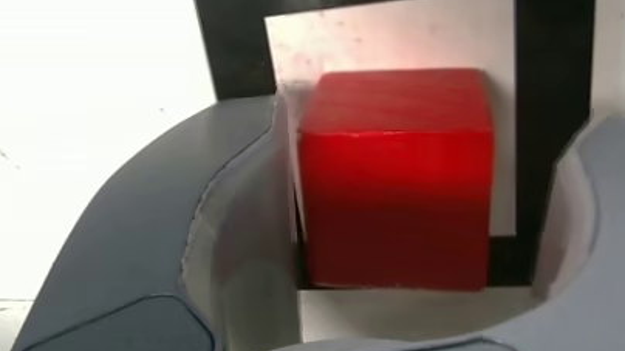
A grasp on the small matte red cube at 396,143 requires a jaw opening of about 3.9 centimetres.
